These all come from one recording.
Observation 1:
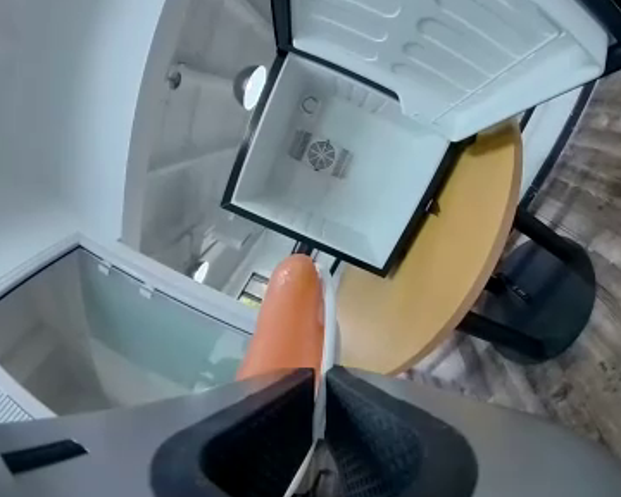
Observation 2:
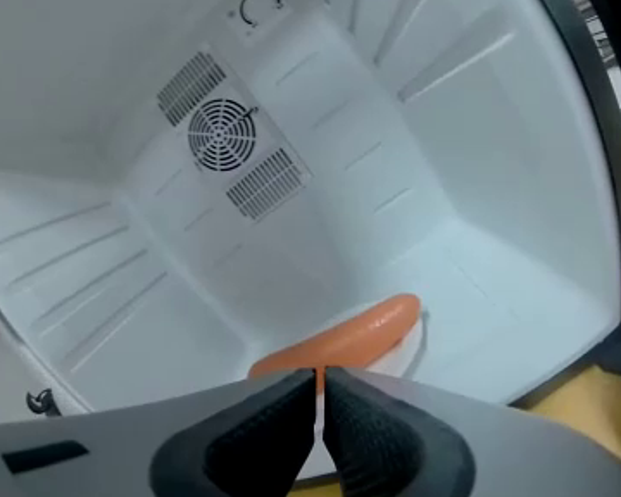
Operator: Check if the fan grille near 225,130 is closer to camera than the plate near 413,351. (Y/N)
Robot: N.
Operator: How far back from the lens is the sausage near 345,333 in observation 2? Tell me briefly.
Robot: Roughly 21.0 cm from the viewpoint.
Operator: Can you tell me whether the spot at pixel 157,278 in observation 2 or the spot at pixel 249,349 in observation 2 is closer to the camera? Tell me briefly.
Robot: The spot at pixel 157,278 in observation 2.
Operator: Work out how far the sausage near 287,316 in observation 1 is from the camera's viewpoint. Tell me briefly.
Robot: 12.5 cm.
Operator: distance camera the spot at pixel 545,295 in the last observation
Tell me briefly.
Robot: 14.3 cm from the camera.
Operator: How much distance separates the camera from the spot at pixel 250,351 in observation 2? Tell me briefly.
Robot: I'd estimate 36.7 cm.
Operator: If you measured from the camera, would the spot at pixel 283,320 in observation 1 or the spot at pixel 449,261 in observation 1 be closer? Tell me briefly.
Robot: Should be the spot at pixel 283,320 in observation 1.
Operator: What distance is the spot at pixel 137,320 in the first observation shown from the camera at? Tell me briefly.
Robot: It's roughly 164.1 cm from the lens.
